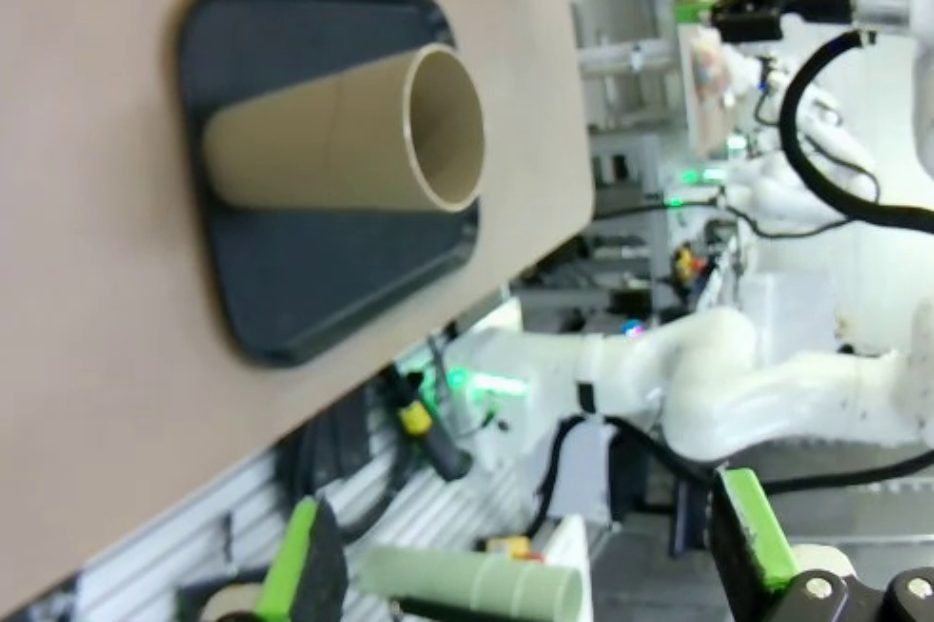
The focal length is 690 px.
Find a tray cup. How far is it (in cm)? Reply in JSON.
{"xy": [349, 132], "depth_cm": 33.3}
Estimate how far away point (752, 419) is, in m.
0.779
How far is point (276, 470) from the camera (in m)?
0.653
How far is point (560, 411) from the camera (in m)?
0.943
